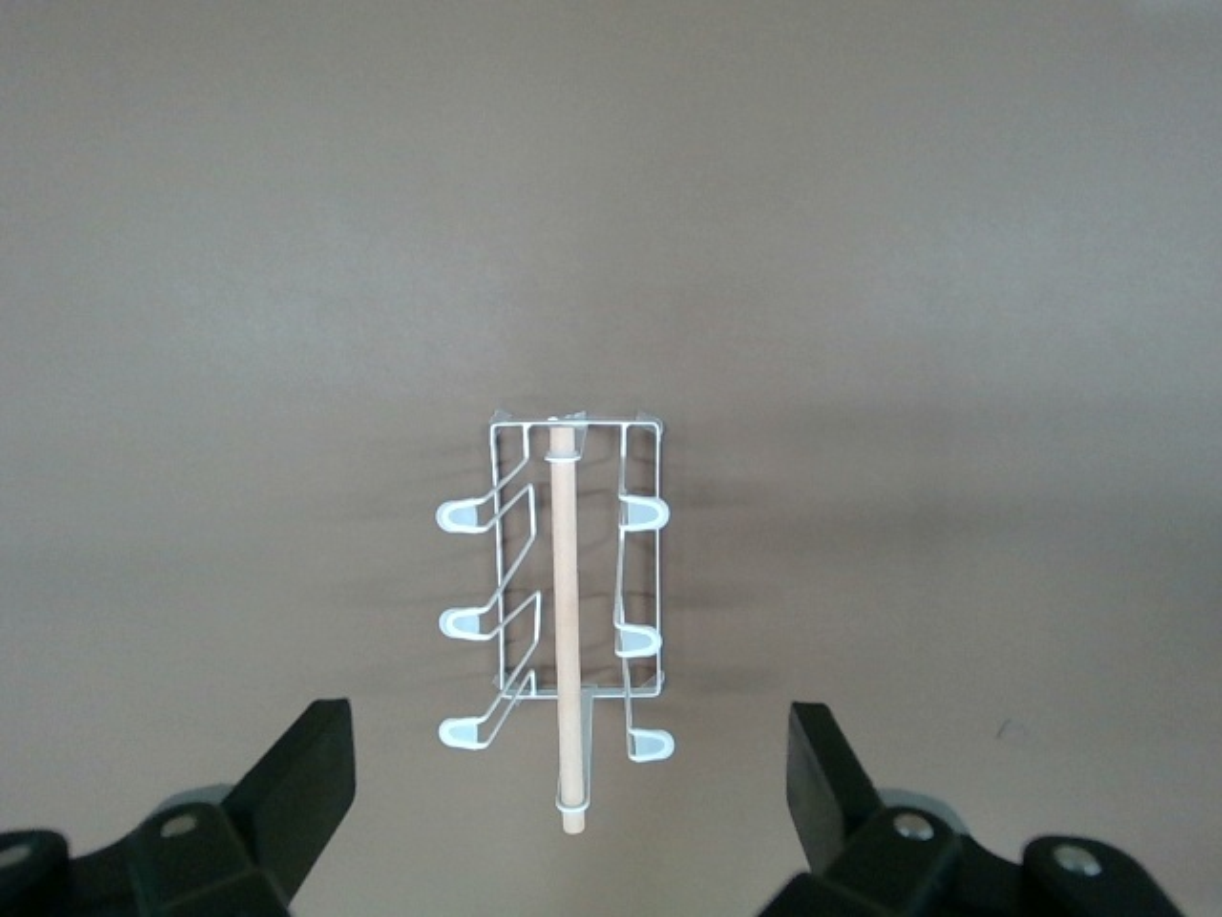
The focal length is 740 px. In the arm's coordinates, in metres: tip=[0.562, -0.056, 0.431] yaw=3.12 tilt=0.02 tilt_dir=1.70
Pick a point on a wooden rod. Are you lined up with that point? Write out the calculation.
Wooden rod: at (562, 434)
Where the gripper would land: (602, 484)
Offset right in the picture ≈ -0.018 m
Offset up in the picture ≈ 0.053 m
Picture right, in the arm's axes = (cos(yaw), sin(yaw)) = (cos(3.12), sin(3.12)) = (-1.000, 0.022)
Picture up, in the arm's axes = (-sin(yaw), cos(yaw)) = (-0.022, -1.000)
Move = offset right × picture right + offset up × picture up = -0.018 × (-1.000, 0.022) + 0.053 × (-0.022, -1.000) = (0.017, -0.053) m
Target = tip + move = (0.562, -0.056) + (0.017, -0.053) = (0.579, -0.109) m
Distance to move = √(0.017² + (-0.053)²) = 0.056 m
Lined up (within 0.02 m)? 0.056 ≥ 0.02, so no
